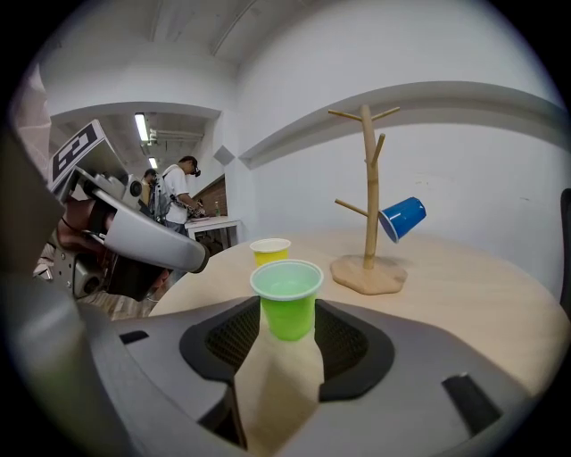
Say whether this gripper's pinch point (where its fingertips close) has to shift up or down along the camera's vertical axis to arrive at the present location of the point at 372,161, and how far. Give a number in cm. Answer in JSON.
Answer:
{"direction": "up", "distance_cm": 17.4}

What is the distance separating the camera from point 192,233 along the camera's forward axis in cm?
109.3

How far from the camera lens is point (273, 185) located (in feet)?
4.256

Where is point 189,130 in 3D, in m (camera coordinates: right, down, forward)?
(-2.397, -2.442, 2.426)

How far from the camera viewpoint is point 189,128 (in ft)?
7.928

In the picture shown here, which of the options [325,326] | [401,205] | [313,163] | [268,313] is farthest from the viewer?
[313,163]

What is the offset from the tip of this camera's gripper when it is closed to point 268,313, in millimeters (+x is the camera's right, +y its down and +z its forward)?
(-11, 27, 9)

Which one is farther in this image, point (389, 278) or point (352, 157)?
point (352, 157)

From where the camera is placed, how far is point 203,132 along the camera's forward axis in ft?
8.712

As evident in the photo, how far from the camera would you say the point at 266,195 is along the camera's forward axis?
55.56 inches

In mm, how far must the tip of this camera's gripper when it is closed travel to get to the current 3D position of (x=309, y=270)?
56

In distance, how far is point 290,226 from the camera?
4.053 feet

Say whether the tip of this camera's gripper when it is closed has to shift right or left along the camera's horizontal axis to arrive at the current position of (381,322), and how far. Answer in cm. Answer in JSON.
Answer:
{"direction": "right", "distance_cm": 5.6}

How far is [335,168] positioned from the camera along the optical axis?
825mm

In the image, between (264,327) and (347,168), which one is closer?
(264,327)

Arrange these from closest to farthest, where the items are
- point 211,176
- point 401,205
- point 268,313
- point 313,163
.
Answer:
point 268,313, point 401,205, point 313,163, point 211,176

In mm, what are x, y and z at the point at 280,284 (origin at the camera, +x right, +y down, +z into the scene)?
(-8, 67, 159)

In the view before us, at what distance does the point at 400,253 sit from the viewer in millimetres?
323

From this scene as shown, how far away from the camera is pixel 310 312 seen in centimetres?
12.3

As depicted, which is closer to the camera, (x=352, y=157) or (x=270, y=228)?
(x=352, y=157)

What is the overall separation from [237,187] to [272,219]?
56.7 centimetres

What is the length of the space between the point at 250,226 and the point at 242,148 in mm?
907

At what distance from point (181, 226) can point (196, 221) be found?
0.216 meters

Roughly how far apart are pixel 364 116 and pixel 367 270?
0.302m

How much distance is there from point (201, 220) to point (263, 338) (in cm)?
162.3

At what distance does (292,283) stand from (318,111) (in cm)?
96.9

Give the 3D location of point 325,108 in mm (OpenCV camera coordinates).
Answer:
(230, -736, 635)
